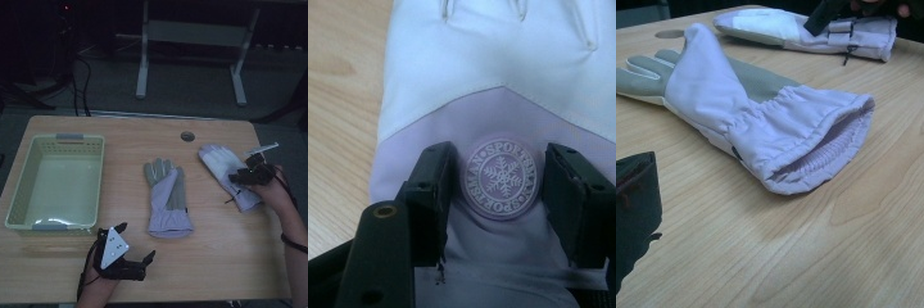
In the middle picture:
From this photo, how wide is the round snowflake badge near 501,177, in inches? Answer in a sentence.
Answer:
A gripper closing on the round snowflake badge near 501,177 needs an opening of about 0.9 in.
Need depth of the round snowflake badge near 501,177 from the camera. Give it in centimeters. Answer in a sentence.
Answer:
The camera sees the round snowflake badge near 501,177 at a depth of 9.4 cm.
